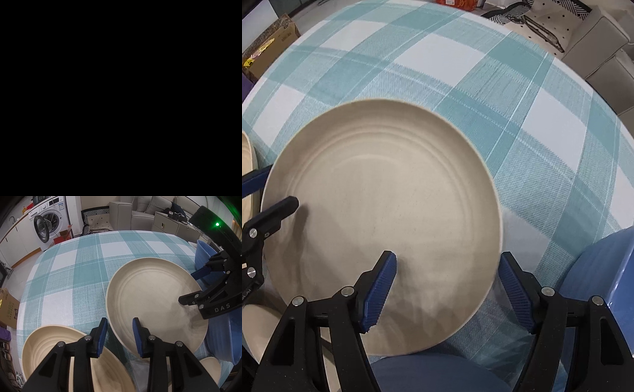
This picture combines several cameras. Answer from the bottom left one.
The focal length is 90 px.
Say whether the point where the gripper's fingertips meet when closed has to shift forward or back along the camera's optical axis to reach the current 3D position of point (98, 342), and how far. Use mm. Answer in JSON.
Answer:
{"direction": "back", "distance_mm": 55}

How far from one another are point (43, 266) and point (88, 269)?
17.1 centimetres

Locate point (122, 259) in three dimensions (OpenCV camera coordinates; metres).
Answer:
(0.006, -0.088, 0.210)

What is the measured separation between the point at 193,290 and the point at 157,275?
93 mm

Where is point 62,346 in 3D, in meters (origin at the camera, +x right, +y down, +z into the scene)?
(-0.050, 0.044, 0.061)

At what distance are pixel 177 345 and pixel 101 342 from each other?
0.073 metres

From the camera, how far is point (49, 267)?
0.198m

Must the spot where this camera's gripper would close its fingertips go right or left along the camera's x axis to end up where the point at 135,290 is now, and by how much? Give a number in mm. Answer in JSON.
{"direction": "right", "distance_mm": 28}

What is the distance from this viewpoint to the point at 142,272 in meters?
0.179

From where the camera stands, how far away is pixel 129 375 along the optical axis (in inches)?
3.00

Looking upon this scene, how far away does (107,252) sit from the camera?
22.5cm

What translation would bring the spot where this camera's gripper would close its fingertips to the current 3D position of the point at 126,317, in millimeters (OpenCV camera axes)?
(10, -1, 10)

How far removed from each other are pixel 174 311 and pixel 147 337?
9.9 cm

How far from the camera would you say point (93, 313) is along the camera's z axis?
0.473ft

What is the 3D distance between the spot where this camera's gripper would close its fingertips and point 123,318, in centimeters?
1.1

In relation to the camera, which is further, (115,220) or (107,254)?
(115,220)

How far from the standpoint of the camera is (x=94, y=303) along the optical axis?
0.153 meters

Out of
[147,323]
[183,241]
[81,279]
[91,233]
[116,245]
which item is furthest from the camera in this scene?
[91,233]

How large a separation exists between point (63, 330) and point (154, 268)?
0.200 m

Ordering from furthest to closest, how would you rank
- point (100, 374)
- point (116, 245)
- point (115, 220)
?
1. point (115, 220)
2. point (116, 245)
3. point (100, 374)

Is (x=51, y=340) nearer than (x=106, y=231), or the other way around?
(x=51, y=340)

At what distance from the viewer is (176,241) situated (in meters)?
0.308

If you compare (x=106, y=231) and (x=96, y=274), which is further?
(x=106, y=231)

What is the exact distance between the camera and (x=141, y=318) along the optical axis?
142mm

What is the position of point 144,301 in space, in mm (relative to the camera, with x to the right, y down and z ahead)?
(42, 9, 156)

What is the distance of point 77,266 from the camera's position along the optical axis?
7.74 inches

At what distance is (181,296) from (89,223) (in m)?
2.018
